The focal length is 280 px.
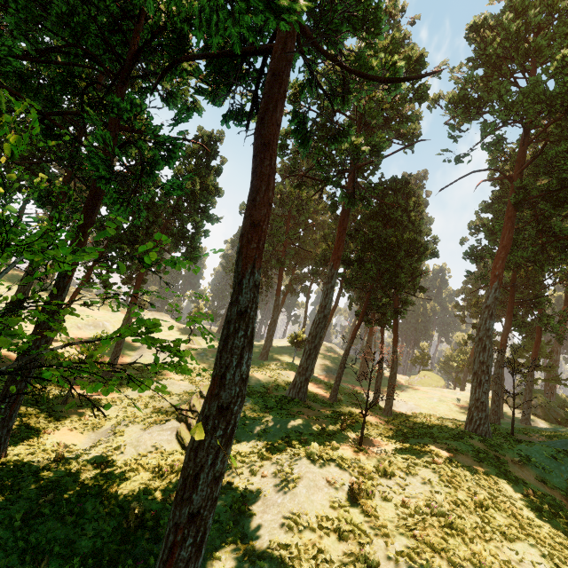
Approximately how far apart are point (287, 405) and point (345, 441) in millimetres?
5459

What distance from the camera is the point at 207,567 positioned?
320 inches

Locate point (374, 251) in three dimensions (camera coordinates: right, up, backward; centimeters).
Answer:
(899, 320, -2806)

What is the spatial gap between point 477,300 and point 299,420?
118 ft

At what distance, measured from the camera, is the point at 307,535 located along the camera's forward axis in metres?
8.98

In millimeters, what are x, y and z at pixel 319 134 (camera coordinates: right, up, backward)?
(3611, 15023, -28531)

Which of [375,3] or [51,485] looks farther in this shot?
[375,3]

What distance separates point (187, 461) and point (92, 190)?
14.6 m

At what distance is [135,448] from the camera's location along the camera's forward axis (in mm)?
13484

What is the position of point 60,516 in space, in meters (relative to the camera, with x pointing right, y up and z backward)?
(-7.39, -7.72, -9.41)

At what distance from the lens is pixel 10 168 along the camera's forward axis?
88.1ft

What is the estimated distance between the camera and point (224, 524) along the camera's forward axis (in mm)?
9406

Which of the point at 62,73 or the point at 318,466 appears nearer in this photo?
the point at 318,466

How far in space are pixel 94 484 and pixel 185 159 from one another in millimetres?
32640

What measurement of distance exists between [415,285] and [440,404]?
786 inches

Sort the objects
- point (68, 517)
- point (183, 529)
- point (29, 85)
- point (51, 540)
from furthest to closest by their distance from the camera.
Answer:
point (29, 85)
point (68, 517)
point (51, 540)
point (183, 529)

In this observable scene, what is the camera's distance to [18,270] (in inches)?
2228

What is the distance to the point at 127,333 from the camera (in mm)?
7496

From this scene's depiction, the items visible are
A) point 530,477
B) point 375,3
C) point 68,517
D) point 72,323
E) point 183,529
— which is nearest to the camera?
point 183,529

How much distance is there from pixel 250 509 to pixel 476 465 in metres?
10.9

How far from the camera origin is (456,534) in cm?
890

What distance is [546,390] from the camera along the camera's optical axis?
157 ft

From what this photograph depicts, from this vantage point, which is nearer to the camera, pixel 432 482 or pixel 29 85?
pixel 432 482
